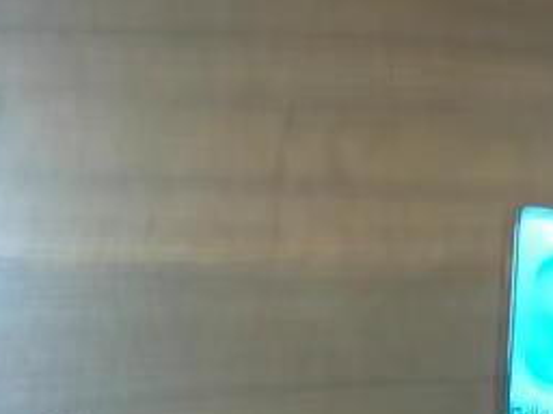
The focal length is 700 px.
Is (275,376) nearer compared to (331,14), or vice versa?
(275,376)

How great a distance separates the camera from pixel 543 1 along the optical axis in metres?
0.491

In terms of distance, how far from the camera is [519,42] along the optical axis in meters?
0.485

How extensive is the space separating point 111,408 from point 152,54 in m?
0.218

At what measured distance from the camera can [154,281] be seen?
45.1 centimetres

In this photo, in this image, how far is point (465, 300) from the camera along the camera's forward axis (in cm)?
45.3

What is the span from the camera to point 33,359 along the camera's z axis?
44.3cm

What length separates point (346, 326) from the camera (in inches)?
17.67

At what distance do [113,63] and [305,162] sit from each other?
13.4 centimetres

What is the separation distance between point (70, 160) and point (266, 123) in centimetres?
11.9

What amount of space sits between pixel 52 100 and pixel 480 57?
279 millimetres

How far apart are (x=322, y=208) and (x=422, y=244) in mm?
70

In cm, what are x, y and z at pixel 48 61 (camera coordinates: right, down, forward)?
(-13.5, -8.9, 47.2)

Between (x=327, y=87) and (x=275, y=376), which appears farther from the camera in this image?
(x=327, y=87)

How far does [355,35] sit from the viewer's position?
48.1 centimetres

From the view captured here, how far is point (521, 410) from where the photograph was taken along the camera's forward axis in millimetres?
437

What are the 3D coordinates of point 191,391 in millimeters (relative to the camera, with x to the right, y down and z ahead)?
(-48, 111, 441)

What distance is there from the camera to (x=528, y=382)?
1.442 feet

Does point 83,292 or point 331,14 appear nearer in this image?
point 83,292

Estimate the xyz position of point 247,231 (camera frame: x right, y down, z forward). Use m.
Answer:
(-0.016, 0.016, 0.458)

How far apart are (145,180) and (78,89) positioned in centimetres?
6.9
